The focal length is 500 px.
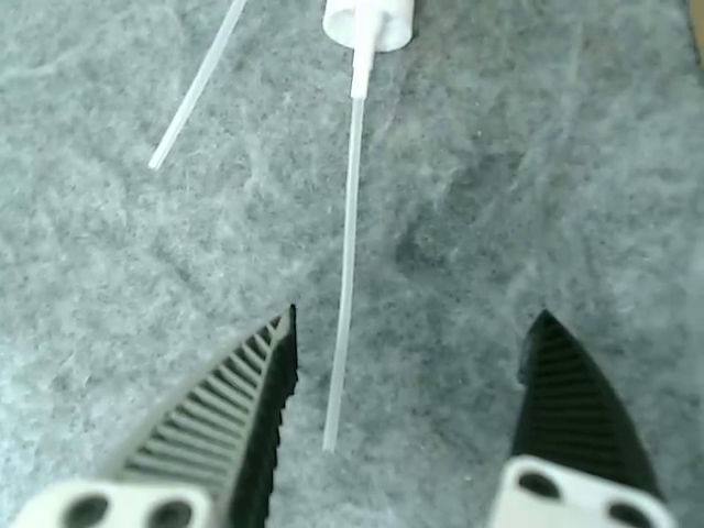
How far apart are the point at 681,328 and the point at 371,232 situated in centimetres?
7.9

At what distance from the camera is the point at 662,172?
12.1 centimetres

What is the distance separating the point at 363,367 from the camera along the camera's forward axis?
131mm

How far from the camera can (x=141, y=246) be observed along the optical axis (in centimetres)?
14.2

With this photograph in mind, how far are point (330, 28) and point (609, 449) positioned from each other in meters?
0.110

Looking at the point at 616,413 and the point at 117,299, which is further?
the point at 117,299

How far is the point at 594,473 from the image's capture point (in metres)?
0.075

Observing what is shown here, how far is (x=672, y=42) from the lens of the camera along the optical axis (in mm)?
121

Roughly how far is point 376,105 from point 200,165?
0.051m

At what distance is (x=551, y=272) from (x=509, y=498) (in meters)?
0.069

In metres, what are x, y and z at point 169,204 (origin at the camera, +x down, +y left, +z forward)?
(-0.018, 0.051, 0.140)

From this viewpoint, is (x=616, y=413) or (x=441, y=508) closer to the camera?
(x=616, y=413)

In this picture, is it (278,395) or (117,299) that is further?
(117,299)

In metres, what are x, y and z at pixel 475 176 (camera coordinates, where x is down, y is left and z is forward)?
(-0.024, -0.032, 0.127)

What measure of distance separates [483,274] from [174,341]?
0.087m

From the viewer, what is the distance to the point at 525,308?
0.125m

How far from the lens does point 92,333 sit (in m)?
0.144

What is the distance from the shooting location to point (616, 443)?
8.0cm

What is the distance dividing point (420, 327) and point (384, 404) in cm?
2.2

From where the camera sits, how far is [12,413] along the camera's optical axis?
0.147 meters

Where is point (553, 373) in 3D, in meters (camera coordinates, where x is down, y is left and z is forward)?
(0.021, -0.040, 0.098)
